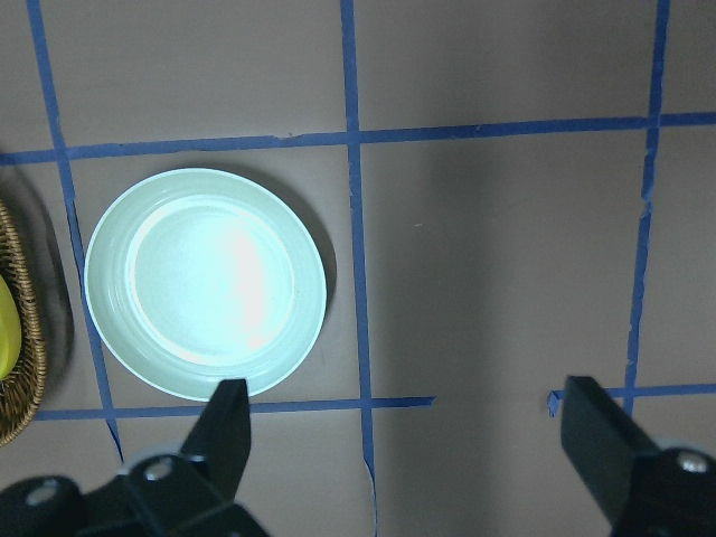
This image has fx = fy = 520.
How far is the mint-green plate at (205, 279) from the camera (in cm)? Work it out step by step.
Actual size: about 19.5 cm
Edge pixels: (86, 297), (322, 269)
Apparent size = sqrt((322 - 86)^2 + (297 - 269)^2) = 238 px
Depth = focal length * actual size / apparent size = 520 * 19.5 / 238 = 42.6 cm
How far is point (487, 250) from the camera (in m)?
0.44
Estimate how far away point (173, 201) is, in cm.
42.4
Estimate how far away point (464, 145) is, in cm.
42.0
